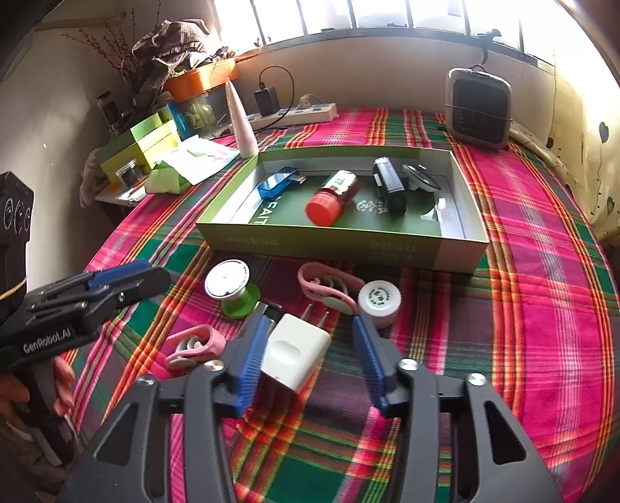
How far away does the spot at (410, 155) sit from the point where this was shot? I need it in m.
about 0.236 m
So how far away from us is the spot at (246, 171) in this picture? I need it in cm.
about 26.9 cm
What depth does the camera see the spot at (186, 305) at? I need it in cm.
about 18.8 cm
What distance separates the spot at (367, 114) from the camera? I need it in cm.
about 44.4 cm
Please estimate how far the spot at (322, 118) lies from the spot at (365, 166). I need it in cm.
about 25.6 cm
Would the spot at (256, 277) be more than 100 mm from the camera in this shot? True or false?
true
